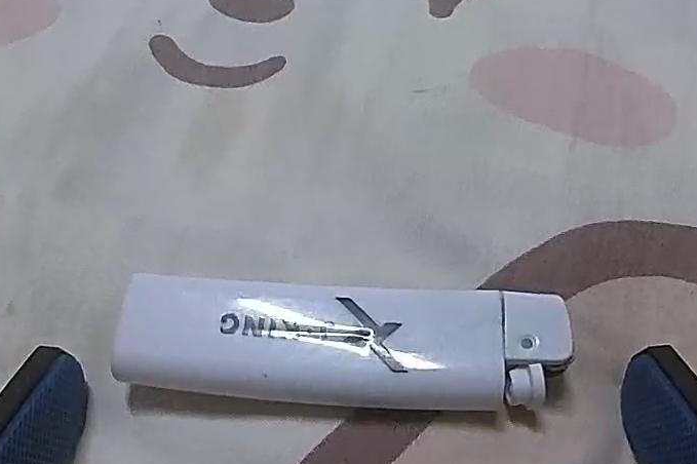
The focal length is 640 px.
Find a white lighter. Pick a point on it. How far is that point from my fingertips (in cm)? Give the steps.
Where the fingertips would meet: at (361, 348), depth ≈ 12.9 cm
White lighter: at (199, 336), depth ≈ 10.0 cm
Forward = object depth − fingertip depth = 10.0 − 12.9 = -2.9 cm
Right of the fingertips ≈ -2.7 cm
Down from the fingertips ≈ -1.0 cm
Total distance = √(forward² + right² + down²) = √((-2.9)² + (-2.7)² + (-1.0)²) = 4.1 cm
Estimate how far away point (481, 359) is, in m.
0.095
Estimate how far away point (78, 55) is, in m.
0.157
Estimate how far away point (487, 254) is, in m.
0.114
